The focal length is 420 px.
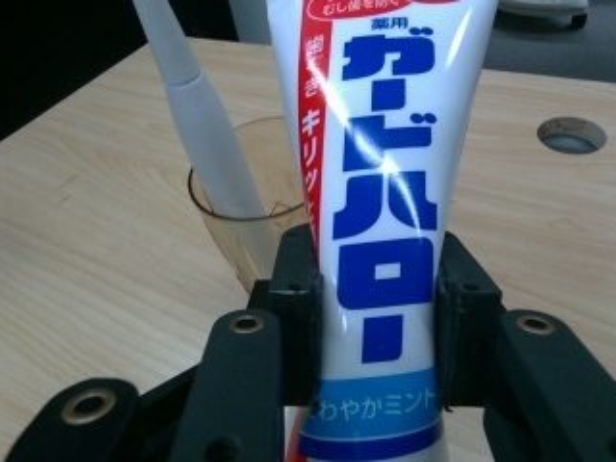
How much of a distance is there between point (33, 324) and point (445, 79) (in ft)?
1.048

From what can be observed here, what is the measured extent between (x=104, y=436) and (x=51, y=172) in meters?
0.445

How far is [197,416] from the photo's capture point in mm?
52

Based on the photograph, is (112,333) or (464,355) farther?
(112,333)

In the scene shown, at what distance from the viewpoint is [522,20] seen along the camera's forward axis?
1.552m

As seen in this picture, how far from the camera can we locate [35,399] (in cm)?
25.8

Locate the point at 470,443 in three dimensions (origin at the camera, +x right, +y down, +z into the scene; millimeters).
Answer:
(78, 102, 196)

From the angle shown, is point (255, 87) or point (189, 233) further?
point (255, 87)

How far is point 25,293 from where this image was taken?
0.319m

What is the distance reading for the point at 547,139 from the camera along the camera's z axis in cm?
32.3

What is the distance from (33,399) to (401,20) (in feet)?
0.955

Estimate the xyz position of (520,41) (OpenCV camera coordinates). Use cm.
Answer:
(76.7, -68.4, 146.1)

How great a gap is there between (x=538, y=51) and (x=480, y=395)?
5.445ft

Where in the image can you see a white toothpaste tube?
[384, 193]

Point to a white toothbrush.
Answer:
[201, 116]

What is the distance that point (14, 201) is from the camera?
0.403 meters

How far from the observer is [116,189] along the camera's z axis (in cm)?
38.5

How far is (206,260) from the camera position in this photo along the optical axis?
0.307m

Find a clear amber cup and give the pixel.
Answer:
(239, 218)

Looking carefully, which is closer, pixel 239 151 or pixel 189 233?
pixel 239 151
